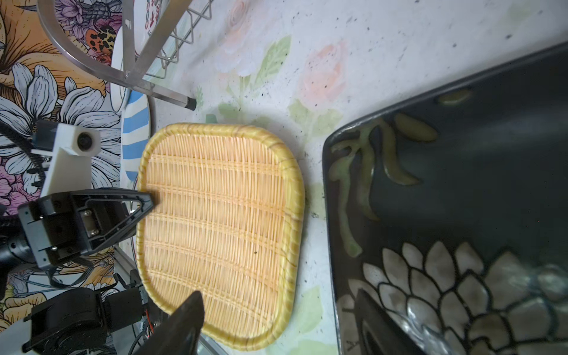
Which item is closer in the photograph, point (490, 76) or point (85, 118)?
point (490, 76)

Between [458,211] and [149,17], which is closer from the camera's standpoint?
[458,211]

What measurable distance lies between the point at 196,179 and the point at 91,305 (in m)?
0.313

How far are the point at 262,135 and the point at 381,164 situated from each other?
0.097m

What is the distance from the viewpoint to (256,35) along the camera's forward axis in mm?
211

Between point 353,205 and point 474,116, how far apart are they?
0.072m

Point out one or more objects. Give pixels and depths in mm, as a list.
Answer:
- black flowered plate [461, 199]: 102 mm
- yellow plate [222, 215]: 208 mm

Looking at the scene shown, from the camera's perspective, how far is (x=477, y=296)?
0.323 ft

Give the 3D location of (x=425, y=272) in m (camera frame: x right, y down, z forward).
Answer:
(0.082, 0.045, 0.111)

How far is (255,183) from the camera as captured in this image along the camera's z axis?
0.186m

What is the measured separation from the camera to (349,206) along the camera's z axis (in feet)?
0.433

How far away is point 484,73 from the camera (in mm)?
92

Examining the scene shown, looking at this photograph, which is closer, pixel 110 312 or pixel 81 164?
pixel 81 164

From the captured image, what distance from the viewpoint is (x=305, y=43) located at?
17.1 cm

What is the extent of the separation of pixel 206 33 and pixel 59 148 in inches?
8.59

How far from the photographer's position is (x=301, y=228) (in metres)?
0.165

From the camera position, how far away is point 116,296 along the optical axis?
0.371 metres

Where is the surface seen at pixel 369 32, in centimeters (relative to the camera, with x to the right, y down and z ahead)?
(6.3, -9.9, 13.8)
